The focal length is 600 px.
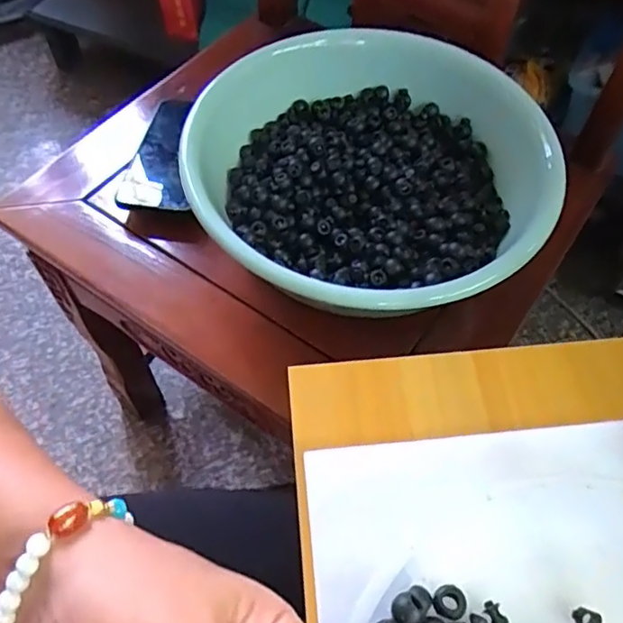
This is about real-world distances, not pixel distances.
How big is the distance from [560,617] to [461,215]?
0.331m

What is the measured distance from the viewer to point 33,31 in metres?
1.571

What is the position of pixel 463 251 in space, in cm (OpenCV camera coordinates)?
(12.3, -4.9, 47.9)

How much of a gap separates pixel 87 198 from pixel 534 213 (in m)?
0.418

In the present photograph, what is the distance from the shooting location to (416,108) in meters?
0.629

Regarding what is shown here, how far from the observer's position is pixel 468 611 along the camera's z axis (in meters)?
0.287

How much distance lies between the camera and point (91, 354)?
3.258ft

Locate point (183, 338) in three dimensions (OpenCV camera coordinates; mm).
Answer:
(-110, 23, 518)

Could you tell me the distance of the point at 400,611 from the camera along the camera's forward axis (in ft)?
0.894

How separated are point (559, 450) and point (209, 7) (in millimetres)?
1349

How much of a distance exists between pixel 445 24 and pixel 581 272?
0.826 m

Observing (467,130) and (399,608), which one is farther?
(467,130)

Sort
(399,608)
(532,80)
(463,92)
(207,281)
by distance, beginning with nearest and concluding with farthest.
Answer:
(399,608) < (207,281) < (463,92) < (532,80)

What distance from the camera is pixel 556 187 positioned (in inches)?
19.33

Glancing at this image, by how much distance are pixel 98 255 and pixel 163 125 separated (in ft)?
0.527

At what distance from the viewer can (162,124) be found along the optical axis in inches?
24.41

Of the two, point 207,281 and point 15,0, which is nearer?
point 207,281

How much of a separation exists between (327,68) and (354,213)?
6.76 inches

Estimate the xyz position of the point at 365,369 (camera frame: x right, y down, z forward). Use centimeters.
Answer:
(3.4, 3.6, 37.5)

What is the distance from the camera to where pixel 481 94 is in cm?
59.0

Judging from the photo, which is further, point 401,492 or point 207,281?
point 207,281

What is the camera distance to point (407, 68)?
0.611m

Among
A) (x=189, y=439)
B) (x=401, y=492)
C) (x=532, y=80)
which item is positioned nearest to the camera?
(x=401, y=492)
